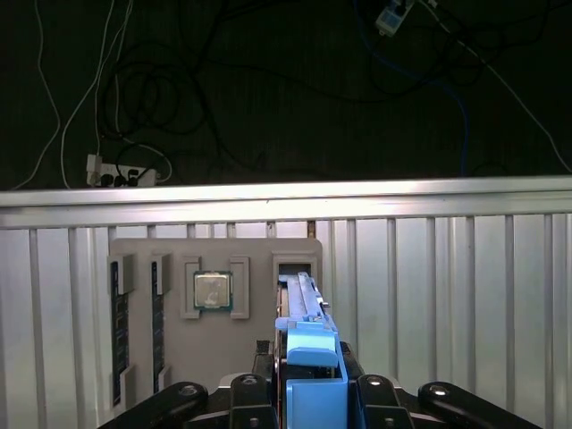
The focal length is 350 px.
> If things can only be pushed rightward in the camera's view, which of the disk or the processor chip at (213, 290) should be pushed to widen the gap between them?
the disk
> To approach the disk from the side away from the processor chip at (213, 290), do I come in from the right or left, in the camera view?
right
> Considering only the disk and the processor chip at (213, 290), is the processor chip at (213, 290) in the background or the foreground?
the background
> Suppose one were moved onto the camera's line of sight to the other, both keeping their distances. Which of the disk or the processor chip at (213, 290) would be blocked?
the processor chip
